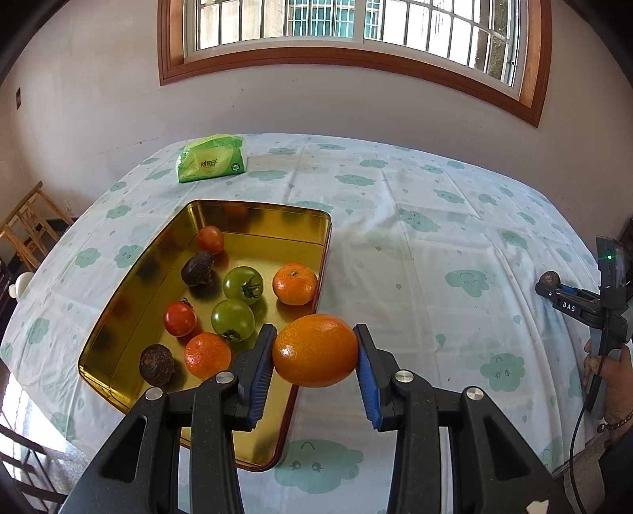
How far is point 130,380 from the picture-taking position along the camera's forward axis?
0.515 feet

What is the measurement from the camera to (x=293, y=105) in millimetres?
714

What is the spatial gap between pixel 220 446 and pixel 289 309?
0.589 ft

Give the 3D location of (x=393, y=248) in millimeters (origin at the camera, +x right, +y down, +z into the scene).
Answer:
(97, -25, 290)

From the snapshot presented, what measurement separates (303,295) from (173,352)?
13.1 cm

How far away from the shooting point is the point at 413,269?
267 mm

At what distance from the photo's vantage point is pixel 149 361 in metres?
0.153

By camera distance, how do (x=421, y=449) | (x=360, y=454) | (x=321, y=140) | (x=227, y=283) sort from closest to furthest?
(x=421, y=449)
(x=360, y=454)
(x=227, y=283)
(x=321, y=140)

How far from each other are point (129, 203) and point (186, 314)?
342mm

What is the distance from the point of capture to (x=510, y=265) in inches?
11.06

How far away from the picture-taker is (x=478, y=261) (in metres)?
0.283

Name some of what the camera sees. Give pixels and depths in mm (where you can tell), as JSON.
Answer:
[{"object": "arched wooden window", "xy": [344, 28]}, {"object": "wooden chair", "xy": [28, 225]}, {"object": "dark avocado", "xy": [197, 269], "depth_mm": 217}, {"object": "red tomato", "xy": [210, 239], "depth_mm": 250}]

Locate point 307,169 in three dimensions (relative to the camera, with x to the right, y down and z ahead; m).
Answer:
(-0.014, -0.190, 0.438)

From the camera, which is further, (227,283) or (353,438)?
(227,283)

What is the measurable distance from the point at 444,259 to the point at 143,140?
124.4cm

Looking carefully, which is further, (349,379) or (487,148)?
(487,148)

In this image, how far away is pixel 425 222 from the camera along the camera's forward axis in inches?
13.24

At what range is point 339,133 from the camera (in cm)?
76.9
